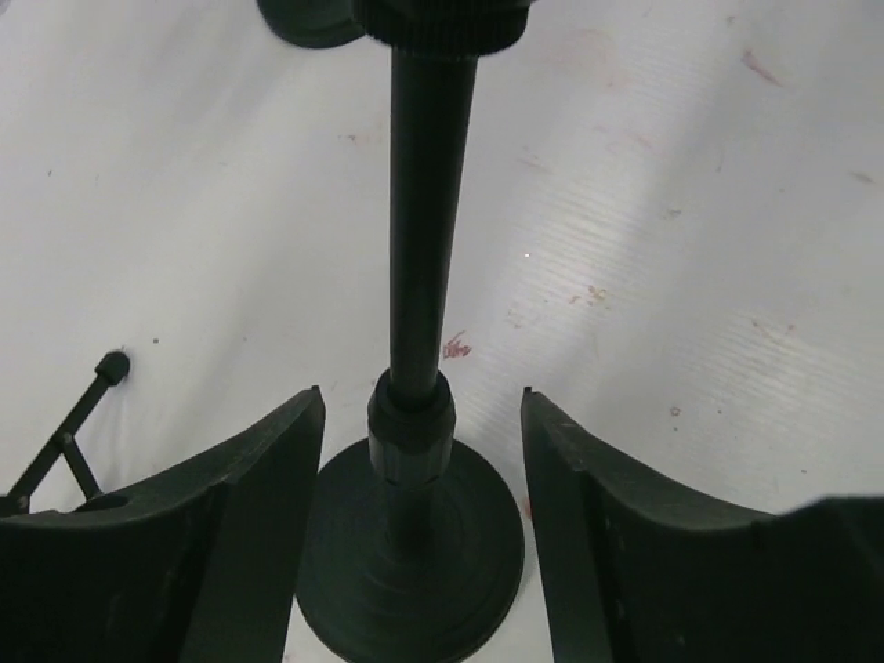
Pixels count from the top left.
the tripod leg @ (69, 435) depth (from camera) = 28.8 centimeters.
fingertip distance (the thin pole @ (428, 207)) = 6.4 centimeters.
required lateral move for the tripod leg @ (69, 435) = Left.
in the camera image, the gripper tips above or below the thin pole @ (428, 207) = Below.
